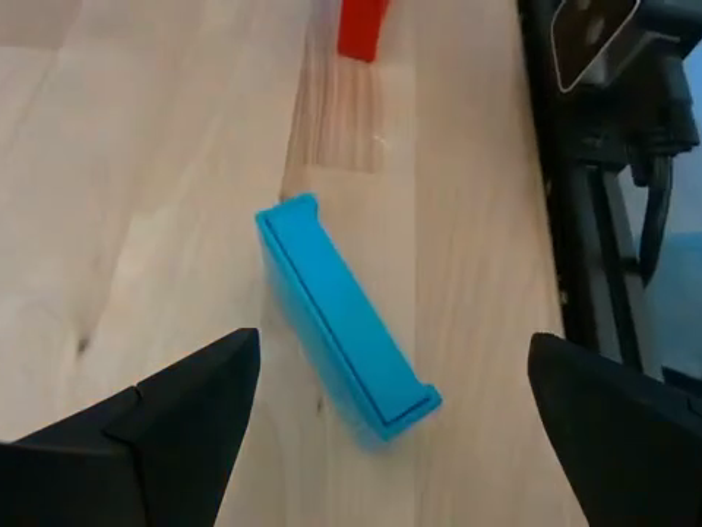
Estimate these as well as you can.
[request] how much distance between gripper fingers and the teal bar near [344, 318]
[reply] Around 0.013 meters.
